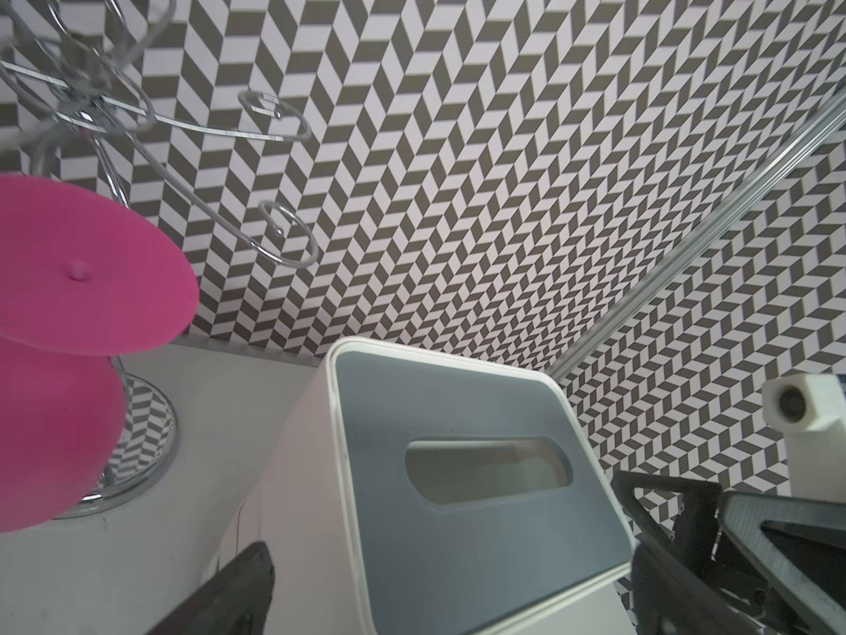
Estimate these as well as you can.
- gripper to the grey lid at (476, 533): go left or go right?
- right
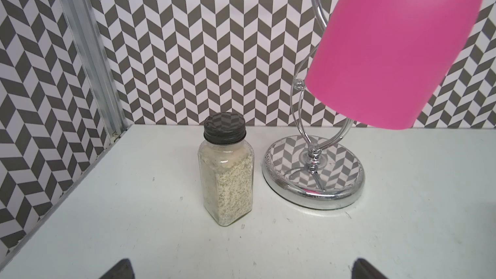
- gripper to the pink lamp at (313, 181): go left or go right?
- right
